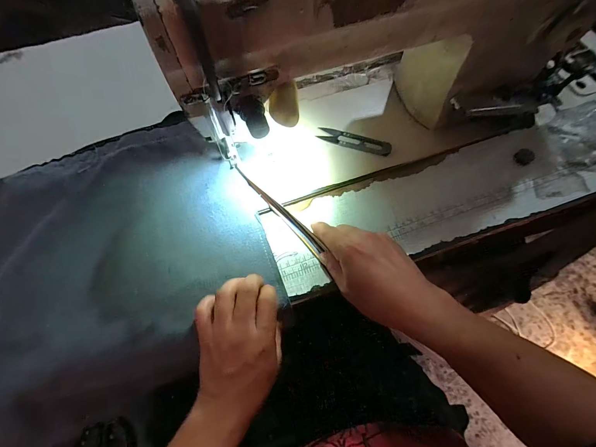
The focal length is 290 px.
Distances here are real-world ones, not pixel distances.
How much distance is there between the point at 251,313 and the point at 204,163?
0.712 feet

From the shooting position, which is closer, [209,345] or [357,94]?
[209,345]

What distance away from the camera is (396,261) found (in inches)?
10.87

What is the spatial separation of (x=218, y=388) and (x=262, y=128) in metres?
0.245

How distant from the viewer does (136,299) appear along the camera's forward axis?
12.32 inches

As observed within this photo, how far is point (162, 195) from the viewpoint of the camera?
14.54 inches

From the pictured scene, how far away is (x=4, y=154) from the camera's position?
494 mm

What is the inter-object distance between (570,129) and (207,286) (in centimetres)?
51.8

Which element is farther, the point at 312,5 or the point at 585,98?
the point at 585,98

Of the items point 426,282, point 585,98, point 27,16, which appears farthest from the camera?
point 27,16

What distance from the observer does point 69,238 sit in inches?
13.10

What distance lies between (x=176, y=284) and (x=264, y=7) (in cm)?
27.5

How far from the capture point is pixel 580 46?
1.576ft

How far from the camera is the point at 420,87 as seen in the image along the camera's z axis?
1.265 ft

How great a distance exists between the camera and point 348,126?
1.366ft

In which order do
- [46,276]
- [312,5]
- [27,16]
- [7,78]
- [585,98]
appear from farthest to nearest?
[27,16] > [7,78] > [585,98] > [46,276] > [312,5]

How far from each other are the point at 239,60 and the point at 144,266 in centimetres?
24.1

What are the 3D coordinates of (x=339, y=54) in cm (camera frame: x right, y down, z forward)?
(3.6, -14.9, 25.8)

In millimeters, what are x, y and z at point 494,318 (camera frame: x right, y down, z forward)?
(681, 328, 1012)

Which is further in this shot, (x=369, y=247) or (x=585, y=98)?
(x=585, y=98)

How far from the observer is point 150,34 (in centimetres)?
19.9

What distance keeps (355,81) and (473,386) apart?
0.422 metres

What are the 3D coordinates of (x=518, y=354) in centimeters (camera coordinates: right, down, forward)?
(19.3, 11.5, 25.6)
